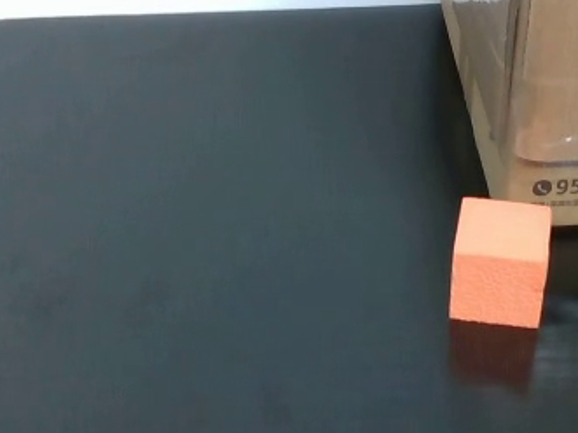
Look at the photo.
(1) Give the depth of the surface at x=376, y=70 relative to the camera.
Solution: 58.4 cm.
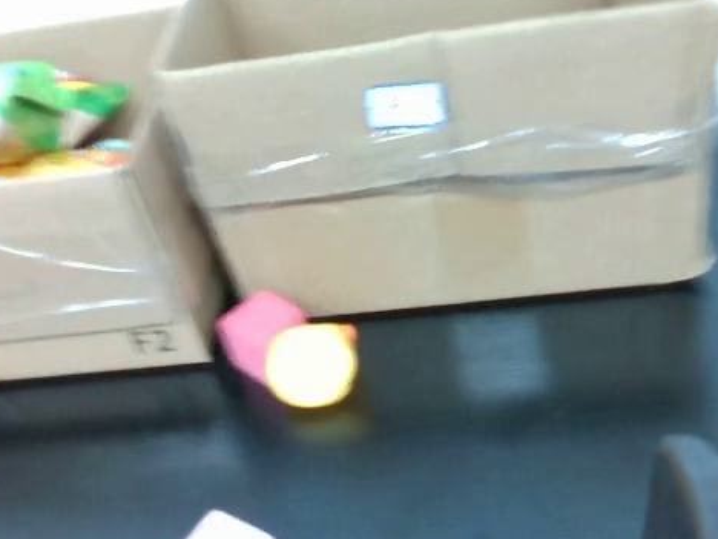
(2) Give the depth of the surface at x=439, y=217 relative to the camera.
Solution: 52.7 cm.
